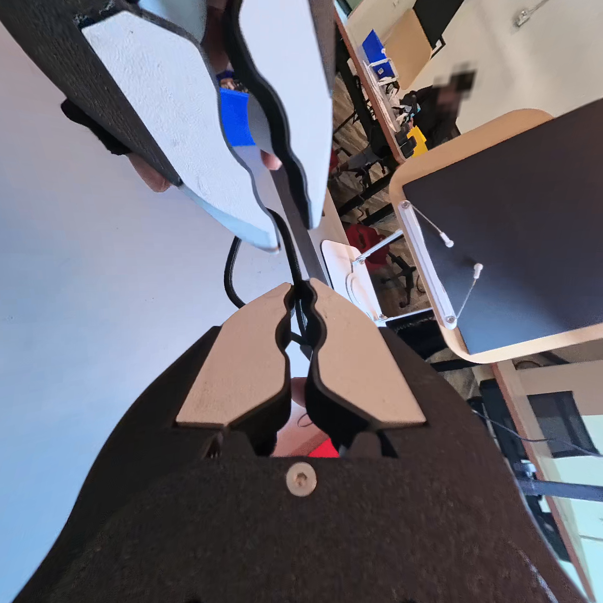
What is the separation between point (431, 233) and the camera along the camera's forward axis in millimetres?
398

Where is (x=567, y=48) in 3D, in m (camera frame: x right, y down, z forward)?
(3.142, -2.987, 2.983)

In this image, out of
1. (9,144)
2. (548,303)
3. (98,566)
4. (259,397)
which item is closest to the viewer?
(98,566)

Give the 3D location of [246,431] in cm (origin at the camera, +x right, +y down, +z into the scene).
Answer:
(-1.4, 3.4, 6.7)

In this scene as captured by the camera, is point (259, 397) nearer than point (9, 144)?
Yes

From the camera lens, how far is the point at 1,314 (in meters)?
0.166

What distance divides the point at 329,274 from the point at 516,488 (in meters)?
0.432

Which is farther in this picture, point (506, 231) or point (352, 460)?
point (506, 231)

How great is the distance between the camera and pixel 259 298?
4.37 inches

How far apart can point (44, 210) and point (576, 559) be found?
7.496ft

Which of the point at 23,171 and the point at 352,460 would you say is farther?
the point at 23,171

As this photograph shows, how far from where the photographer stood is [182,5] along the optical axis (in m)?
0.088

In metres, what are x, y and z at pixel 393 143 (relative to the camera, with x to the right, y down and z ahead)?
(0.533, -0.914, 1.467)

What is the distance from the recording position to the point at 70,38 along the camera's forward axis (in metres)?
0.064

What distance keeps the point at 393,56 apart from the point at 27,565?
2421 millimetres

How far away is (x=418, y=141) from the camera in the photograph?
5.971ft

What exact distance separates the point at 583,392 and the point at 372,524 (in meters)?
5.703

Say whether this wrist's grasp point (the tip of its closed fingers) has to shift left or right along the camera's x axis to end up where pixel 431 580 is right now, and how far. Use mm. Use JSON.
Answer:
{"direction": "right", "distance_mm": 20}

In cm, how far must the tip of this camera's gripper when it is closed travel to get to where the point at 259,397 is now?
8.3

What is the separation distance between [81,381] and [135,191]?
186 millimetres

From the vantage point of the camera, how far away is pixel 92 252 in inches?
8.42

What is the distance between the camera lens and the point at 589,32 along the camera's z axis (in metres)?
2.875

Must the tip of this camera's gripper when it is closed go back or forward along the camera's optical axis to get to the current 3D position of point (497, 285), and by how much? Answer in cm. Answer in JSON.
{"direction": "forward", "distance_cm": 22.5}

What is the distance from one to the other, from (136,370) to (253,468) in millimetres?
204

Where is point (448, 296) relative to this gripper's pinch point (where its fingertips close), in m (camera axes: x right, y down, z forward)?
(0.225, 0.000, 0.242)

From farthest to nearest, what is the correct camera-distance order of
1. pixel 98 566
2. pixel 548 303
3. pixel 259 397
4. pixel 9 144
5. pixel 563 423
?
pixel 563 423, pixel 548 303, pixel 9 144, pixel 259 397, pixel 98 566

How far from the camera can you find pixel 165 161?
0.283 ft
